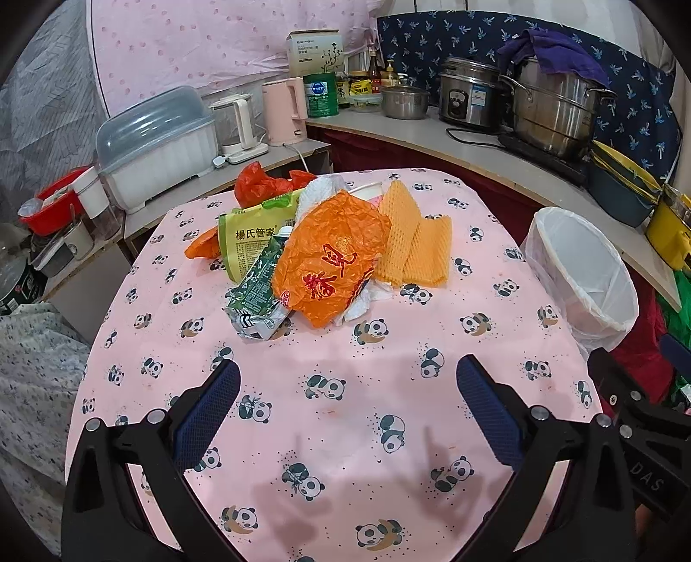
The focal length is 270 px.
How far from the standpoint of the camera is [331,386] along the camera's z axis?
23.0 cm

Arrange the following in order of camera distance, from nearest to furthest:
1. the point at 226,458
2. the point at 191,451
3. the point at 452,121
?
the point at 191,451 < the point at 226,458 < the point at 452,121

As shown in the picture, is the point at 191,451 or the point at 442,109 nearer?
the point at 191,451

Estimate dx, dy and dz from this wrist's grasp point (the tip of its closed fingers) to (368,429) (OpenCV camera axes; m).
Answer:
(0.019, 0.091, 0.069)

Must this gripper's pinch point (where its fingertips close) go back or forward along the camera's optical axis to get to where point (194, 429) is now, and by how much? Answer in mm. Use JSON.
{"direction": "back", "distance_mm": 64}

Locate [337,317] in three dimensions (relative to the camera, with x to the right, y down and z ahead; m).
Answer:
(-0.009, 0.038, 0.274)

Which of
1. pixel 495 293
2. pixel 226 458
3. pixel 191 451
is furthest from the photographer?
pixel 495 293

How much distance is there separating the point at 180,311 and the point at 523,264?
0.482 metres

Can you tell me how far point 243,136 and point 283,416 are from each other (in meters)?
0.808

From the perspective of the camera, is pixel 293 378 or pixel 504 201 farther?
pixel 504 201

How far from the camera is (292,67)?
72.9cm

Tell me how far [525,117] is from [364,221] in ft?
2.128

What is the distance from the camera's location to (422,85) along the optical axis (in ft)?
3.370

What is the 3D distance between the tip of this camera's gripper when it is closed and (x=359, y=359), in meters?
0.128

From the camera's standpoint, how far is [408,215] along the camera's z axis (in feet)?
1.098

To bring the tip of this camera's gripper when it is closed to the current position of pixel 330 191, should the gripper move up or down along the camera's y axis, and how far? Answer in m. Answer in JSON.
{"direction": "up", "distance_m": 0.139}

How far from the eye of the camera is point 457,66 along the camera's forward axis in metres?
0.616

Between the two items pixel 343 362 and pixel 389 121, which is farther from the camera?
pixel 389 121

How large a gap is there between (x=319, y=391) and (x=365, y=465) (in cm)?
8.1

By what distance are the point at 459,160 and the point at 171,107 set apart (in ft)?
2.734

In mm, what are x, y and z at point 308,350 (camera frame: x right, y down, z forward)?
(-38, 70, 260)

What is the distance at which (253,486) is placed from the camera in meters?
0.165

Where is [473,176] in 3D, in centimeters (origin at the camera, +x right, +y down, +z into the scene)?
(29.5, -24.2, 53.1)

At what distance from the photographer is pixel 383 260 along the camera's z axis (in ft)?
0.990

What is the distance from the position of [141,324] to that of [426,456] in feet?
1.274

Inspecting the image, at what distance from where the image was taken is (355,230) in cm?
26.8

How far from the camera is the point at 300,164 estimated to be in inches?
30.21
